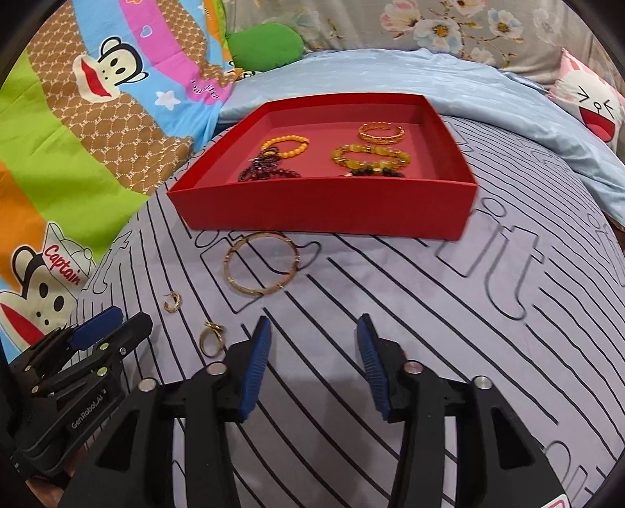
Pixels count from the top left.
- What's the front-to-back distance from pixel column 262, row 355 to pixel column 238, row 218, relative to the camera?
[A] 86 millimetres
[B] 42 millimetres
- A
- What is the distance between the camera and pixel column 296, row 403?
[A] 114 millimetres
[B] 206 millimetres
[C] 372 millimetres
- A
- Give me the depth of pixel column 256, row 356.
[A] 196 millimetres
[B] 417 millimetres
[C] 92 millimetres
[D] 889 millimetres
- C
- is pixel column 244, row 269 behind pixel column 188, row 233 depth-wise
[A] No
[B] Yes
- A
- So how far away from us is pixel column 348, row 149 in this picture?
[A] 252 millimetres
[B] 376 millimetres
- A
- Tell me how far it is between pixel column 256, row 356 and pixel column 262, row 355. Measure in mm.
- 10 millimetres
